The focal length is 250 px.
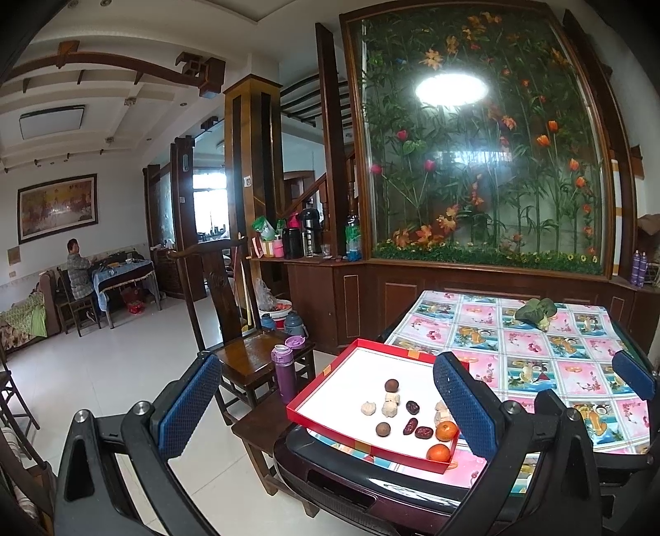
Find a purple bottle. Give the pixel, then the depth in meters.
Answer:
(283,373), 0.749 meters

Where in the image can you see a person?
(76, 268)

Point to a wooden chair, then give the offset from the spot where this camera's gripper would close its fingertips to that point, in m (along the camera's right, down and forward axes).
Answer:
(247, 354), offset (-0.367, 0.310, 0.965)

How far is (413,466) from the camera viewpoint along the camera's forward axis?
0.262 metres

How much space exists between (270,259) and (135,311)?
8.975ft

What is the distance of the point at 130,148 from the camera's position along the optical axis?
325.9 cm

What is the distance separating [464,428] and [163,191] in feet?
15.893

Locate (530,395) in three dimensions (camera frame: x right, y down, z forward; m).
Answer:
(0.392, 0.224, 0.334)

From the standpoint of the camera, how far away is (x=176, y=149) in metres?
2.926

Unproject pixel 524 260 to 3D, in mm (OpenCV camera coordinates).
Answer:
(1239, -120, 1247)

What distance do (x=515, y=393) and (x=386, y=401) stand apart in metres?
0.265

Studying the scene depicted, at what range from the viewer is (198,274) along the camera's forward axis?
3487 millimetres

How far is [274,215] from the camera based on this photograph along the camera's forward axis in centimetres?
236.1

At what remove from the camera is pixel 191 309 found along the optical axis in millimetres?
1045

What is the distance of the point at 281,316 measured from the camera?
6.619ft

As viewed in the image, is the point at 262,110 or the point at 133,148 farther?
the point at 133,148

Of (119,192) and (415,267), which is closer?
(415,267)

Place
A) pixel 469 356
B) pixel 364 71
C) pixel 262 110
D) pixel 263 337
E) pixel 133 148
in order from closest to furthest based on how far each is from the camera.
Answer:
pixel 469 356 → pixel 263 337 → pixel 364 71 → pixel 262 110 → pixel 133 148

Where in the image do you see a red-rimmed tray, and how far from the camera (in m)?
(330, 431), 0.320 m

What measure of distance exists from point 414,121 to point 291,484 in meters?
1.885

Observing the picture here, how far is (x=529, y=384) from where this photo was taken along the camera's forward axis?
14.32 inches
